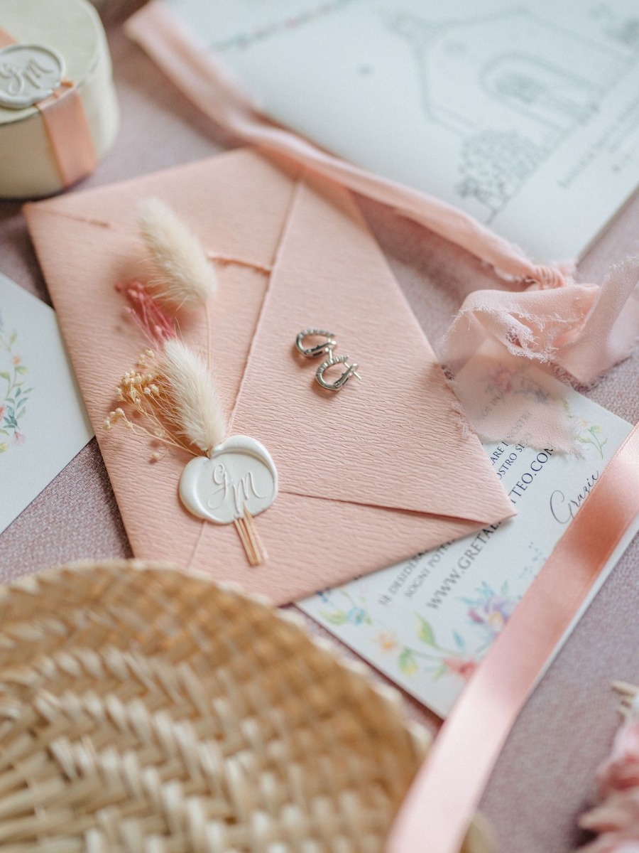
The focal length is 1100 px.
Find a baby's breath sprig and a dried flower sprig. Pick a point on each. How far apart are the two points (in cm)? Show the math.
Baby's breath sprig: at (146, 405), depth ≈ 31.5 cm
Dried flower sprig: at (188, 385), depth ≈ 30.6 cm
Offset across the image ≈ 1.4 cm
Depth offset = 31.5 - 30.6 = 0.9 cm
Straight-line distance = √(offset across the image² + depth offset²) = √(1.4² + 0.9²) = 1.7 cm
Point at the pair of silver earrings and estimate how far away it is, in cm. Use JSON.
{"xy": [327, 362], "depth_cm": 31.8}
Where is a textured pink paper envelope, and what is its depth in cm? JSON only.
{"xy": [315, 436], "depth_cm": 30.9}
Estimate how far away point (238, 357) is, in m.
0.323
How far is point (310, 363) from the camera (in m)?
0.321
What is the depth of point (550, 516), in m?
0.302
